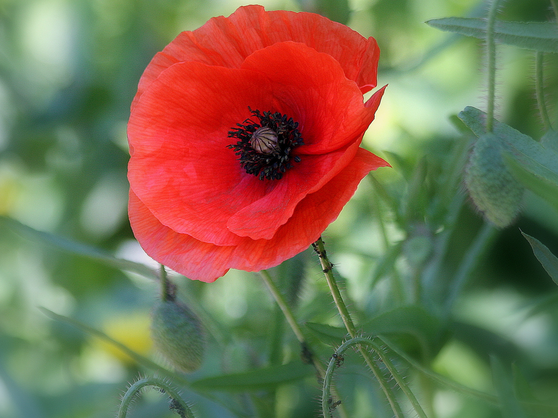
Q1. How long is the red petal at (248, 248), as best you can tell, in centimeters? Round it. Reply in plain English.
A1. Probably 5 cm.

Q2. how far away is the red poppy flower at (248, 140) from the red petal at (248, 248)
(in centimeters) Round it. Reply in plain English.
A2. roughly 4 cm

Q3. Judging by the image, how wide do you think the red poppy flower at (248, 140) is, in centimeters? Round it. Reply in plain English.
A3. Somewhere near 7 cm.

